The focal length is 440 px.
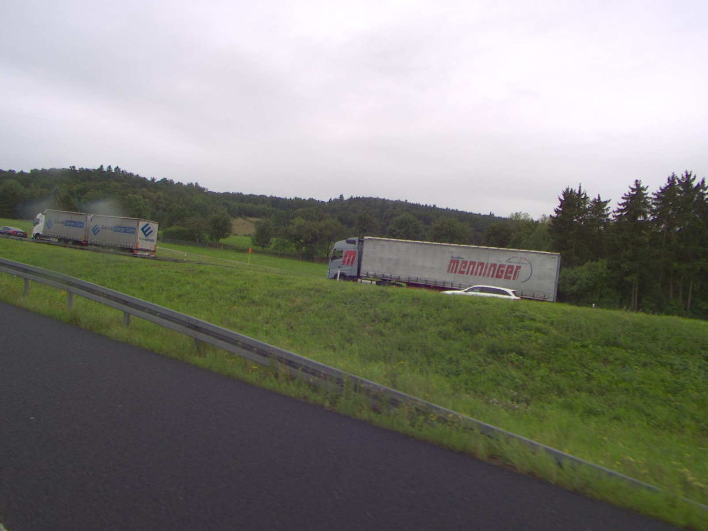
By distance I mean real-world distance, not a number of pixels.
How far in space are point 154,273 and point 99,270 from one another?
9.52 ft

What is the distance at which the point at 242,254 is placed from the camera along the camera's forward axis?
75.1 metres

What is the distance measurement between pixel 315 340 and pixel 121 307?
372cm

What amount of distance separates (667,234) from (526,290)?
120 ft

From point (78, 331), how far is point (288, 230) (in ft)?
240

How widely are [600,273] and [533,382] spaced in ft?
157

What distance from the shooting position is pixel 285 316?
11.0 meters

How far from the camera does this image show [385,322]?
10.2m

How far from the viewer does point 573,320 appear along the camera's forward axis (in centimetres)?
980

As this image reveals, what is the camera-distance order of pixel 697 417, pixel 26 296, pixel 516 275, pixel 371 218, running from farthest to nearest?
pixel 371 218 > pixel 516 275 > pixel 26 296 > pixel 697 417

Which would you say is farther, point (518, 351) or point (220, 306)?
point (220, 306)

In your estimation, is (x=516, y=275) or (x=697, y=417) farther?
(x=516, y=275)

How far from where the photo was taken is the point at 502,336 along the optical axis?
9.00 metres

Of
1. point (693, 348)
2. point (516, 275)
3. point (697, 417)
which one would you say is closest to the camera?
point (697, 417)

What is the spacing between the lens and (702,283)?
54.8m

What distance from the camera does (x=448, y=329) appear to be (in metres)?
9.50

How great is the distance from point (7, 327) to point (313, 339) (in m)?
5.15

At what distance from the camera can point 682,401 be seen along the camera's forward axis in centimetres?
666

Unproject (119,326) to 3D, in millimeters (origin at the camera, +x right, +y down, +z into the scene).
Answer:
(-4183, 1061, 7902)

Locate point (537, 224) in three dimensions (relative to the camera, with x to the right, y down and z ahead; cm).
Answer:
(3327, -720, 7825)

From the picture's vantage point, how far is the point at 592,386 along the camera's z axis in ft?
23.7

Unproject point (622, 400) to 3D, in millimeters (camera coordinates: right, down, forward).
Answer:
(4179, 2016, 6616)

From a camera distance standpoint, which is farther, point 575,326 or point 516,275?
point 516,275
